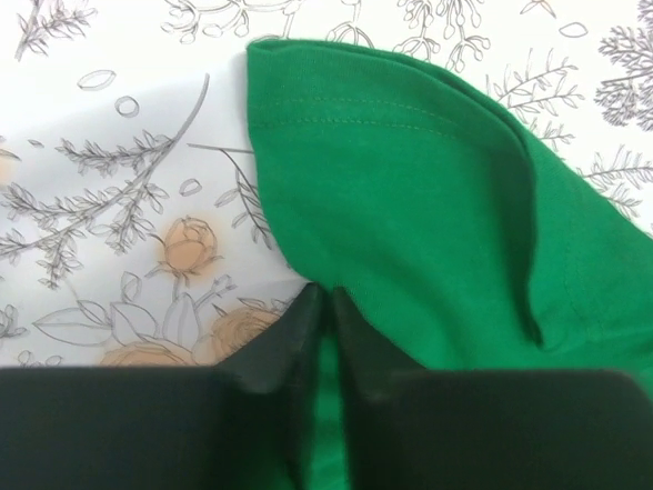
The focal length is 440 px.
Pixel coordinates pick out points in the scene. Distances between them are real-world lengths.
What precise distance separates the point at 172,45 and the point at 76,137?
0.04 metres

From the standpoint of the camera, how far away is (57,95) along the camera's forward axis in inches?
5.12

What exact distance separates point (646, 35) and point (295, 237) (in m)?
0.13

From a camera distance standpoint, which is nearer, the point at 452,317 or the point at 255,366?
the point at 255,366

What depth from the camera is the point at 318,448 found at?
157 mm

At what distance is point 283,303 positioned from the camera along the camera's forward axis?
0.15 meters

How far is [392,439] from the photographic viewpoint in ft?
0.15

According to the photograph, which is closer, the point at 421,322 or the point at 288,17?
the point at 288,17

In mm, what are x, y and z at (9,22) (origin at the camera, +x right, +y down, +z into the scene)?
(-92, -64, 124)

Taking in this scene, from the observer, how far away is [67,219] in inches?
5.50

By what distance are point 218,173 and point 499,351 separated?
0.11m

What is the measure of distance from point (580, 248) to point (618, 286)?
2.2 cm

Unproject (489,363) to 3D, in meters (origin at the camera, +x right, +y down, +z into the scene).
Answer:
(0.058, 0.042, 0.154)

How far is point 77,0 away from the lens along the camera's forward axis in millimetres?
124

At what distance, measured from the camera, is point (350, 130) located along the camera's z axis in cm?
13.6

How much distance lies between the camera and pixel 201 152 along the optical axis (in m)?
0.14

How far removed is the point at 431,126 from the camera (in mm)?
136

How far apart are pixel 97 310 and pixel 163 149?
0.197 feet

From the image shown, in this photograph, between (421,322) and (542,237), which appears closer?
(542,237)

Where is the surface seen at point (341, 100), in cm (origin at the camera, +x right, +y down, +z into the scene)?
(0.5, -4.4, 13.2)

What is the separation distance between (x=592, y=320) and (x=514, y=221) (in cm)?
4.4
